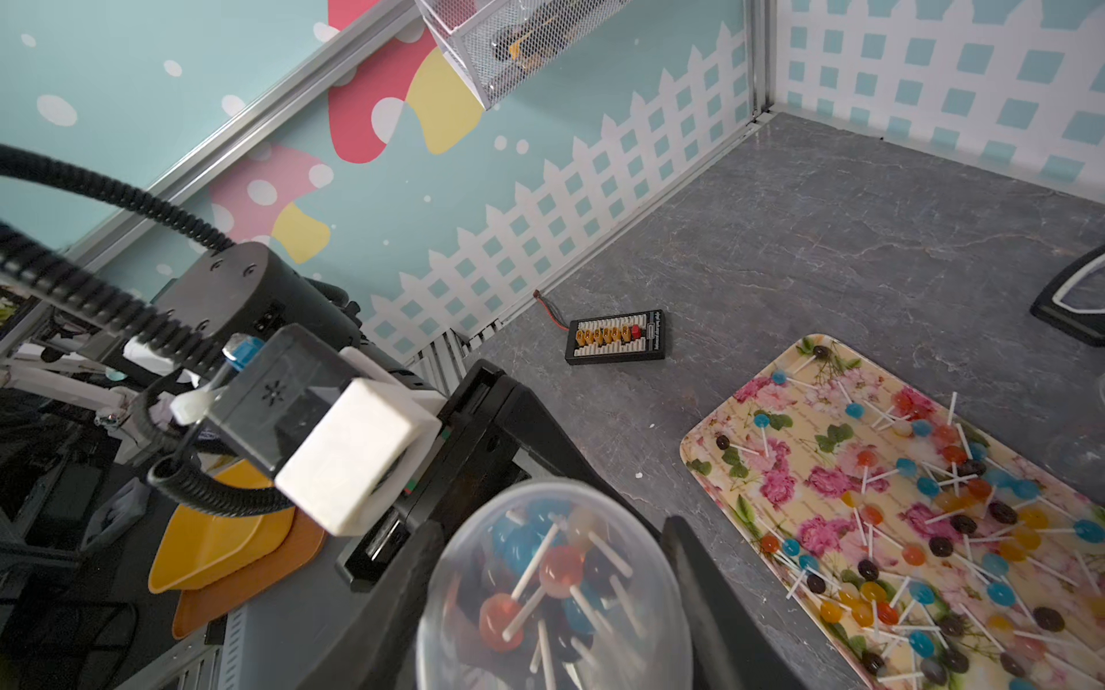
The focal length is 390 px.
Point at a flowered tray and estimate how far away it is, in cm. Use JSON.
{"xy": [784, 492], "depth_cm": 38.8}
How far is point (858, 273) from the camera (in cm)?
47.7
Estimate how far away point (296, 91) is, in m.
0.460
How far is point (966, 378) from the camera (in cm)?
37.8
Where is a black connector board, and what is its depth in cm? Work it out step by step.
Pixel: (627, 336)
Endpoints: (567, 341), (663, 333)
Apparent size = √((663 − 567)² + (341 − 333)²) = 96 px
Real size ≈ 14.2 cm
Depth = focal length × real size ÷ apparent size = 390 × 14.2 ÷ 96 = 57.7 cm
